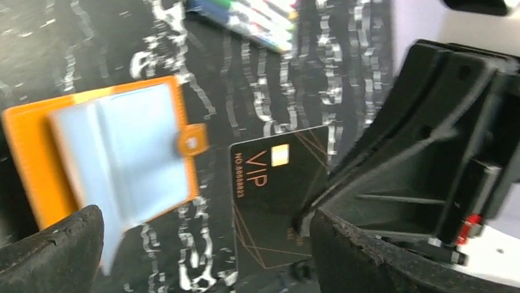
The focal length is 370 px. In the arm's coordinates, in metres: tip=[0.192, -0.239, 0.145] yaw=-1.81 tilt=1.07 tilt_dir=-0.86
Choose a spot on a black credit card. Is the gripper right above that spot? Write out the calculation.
Black credit card: at (275, 191)
Spot straight below the gripper: (78, 187)
Error right in the image ≈ 0.057 m
Error up in the image ≈ 0.003 m
Image right, in the arm's axes = (cos(yaw), sin(yaw)) = (cos(-1.81), sin(-1.81)) = (-0.237, -0.972)
Image up, in the arm's axes = (-sin(yaw), cos(yaw)) = (0.972, -0.237)
Move = error right × image right + error up × image up = 0.057 × (-0.237, -0.972) + 0.003 × (0.972, -0.237) = (-0.011, -0.056) m
Target = tip + move = (0.192, -0.239) + (-0.011, -0.056) = (0.181, -0.295) m
Length of the move = √((-0.011)² + (-0.056)²) = 0.057 m
Lined up (within 0.02 m)? 0.057 ≥ 0.02, so no
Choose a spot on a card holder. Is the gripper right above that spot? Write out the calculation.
Card holder: at (103, 151)
Spot straight below the gripper: (78, 187)
Error right in the image ≈ 0.024 m
Error up in the image ≈ 0.020 m
Image right, in the arm's axes = (cos(yaw), sin(yaw)) = (cos(-1.81), sin(-1.81)) = (-0.237, -0.972)
Image up, in the arm's axes = (-sin(yaw), cos(yaw)) = (0.972, -0.237)
Move = error right × image right + error up × image up = 0.024 × (-0.237, -0.972) + 0.020 × (0.972, -0.237) = (0.014, -0.028) m
Target = tip + move = (0.192, -0.239) + (0.014, -0.028) = (0.206, -0.267) m
Length of the move = √(0.014² + (-0.028)²) = 0.031 m
Lined up (within 0.02 m)? 0.031 ≥ 0.02, so no
